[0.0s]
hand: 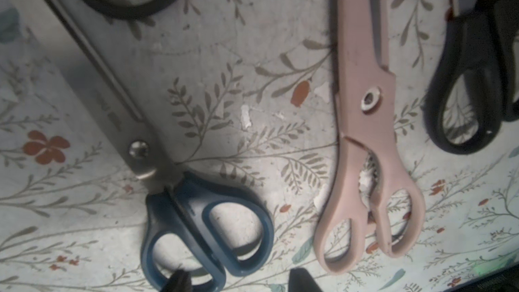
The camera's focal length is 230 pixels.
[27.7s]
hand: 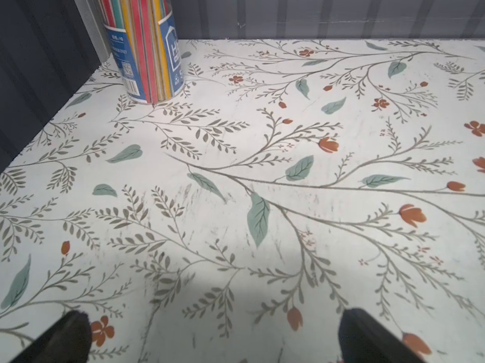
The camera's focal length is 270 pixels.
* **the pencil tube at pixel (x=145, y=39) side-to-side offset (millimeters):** 59 to the left
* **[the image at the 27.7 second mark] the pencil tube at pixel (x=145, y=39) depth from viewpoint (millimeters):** 239
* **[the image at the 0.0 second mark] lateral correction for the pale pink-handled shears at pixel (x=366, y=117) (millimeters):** 58 to the right
